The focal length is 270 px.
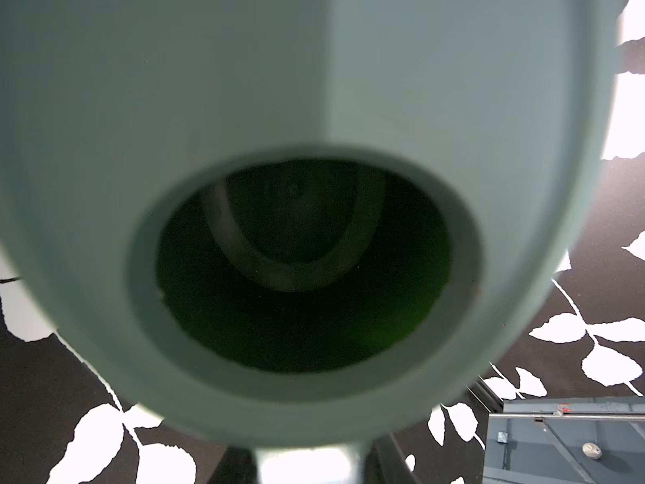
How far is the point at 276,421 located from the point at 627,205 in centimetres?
55.6

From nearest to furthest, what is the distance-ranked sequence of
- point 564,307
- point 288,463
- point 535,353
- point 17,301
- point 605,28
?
1. point 605,28
2. point 288,463
3. point 17,301
4. point 564,307
5. point 535,353

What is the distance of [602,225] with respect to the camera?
0.42 meters

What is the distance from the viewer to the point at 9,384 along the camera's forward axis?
0.32 metres

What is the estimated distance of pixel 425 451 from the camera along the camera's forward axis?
581mm

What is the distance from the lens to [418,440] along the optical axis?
0.59m

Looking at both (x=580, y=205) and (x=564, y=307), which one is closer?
(x=580, y=205)

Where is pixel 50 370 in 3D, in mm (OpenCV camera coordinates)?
(-368, 162, 341)

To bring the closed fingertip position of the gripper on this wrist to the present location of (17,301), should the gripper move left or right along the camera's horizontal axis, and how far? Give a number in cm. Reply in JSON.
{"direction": "left", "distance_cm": 42.1}

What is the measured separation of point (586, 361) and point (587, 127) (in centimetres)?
75.0

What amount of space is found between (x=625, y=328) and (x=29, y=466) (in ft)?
2.97

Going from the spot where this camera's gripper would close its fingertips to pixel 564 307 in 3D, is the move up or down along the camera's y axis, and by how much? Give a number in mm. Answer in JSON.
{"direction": "down", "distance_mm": 61}

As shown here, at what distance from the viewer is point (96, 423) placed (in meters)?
0.34

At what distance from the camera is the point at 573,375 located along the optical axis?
1.940ft

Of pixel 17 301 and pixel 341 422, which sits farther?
pixel 17 301

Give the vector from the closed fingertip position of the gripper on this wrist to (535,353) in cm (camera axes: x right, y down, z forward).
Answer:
(46.7, 17.4, 51.5)

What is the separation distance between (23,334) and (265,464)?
489 millimetres

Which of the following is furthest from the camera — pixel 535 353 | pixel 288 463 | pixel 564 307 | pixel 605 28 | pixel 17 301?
pixel 535 353

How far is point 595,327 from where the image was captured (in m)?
0.52

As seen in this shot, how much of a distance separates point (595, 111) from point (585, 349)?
0.73 meters

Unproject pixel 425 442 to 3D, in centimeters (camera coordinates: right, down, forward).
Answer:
(22.2, 40.7, 59.2)

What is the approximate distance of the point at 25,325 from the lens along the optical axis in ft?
1.14

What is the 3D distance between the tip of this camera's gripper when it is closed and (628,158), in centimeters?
50.8

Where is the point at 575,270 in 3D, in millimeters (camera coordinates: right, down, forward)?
(430, 46, 485)

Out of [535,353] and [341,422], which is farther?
[535,353]

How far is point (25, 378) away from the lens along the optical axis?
32.7cm

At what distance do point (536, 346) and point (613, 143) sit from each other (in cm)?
40.6
